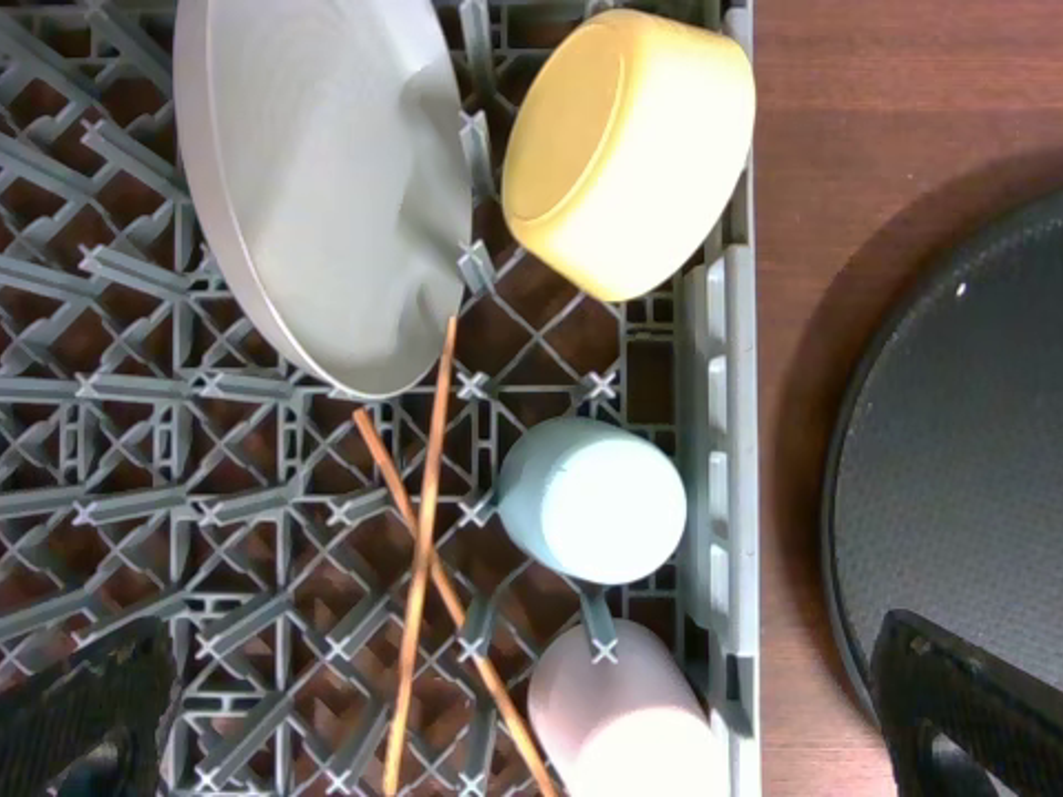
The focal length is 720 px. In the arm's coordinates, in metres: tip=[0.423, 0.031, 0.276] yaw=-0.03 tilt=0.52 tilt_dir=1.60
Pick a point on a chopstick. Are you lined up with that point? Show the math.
Chopstick: pixel (450, 339)
Going straight down, the gripper lands at: (540, 521)
Error right in the image: about -0.044 m
Error up in the image: about 0.078 m
Image right, in the arm's axes = (cos(yaw), sin(yaw)) = (cos(-0.03), sin(-0.03)) = (1.000, -0.030)
Image up, in the arm's axes = (-sin(yaw), cos(yaw)) = (0.030, 1.000)
Move = error right * image right + error up * image up = -0.044 * (1.000, -0.030) + 0.078 * (0.030, 1.000) = (-0.042, 0.079) m
Goal = tip + move = (0.423, 0.031) + (-0.042, 0.079) = (0.381, 0.110) m
Distance to move = sqrt((-0.042)^2 + 0.079^2) = 0.089 m
Lined up (within 0.02 m)? 0.089 >= 0.02, so no
